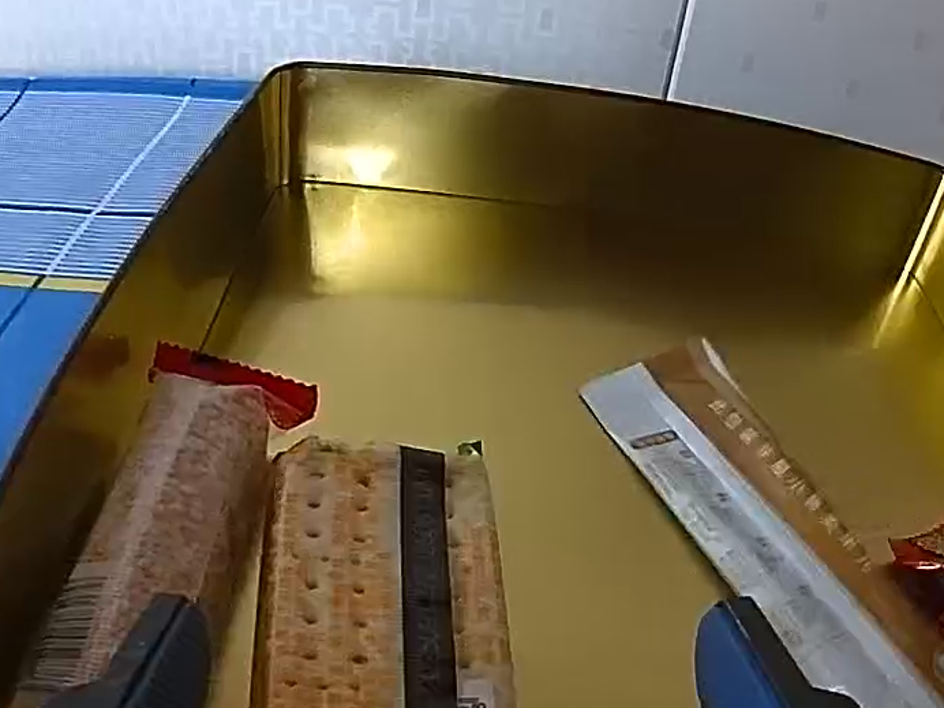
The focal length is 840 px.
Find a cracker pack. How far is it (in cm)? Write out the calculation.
Pixel: (381, 630)
Edge pixels: (253, 656), (513, 675)
Size in the image = √((513 − 253)² + (675 − 656)²) = 261 px
True size ≈ 4.9 cm
Depth = focal length × true size / size in the image = 840 × 4.9 / 261 = 15.8 cm
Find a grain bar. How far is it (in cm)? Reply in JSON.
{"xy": [169, 508], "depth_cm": 15.6}
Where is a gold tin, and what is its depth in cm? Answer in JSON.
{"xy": [360, 160], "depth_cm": 31.5}
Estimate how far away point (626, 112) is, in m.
0.299
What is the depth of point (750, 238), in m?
0.326
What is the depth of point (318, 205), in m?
0.311
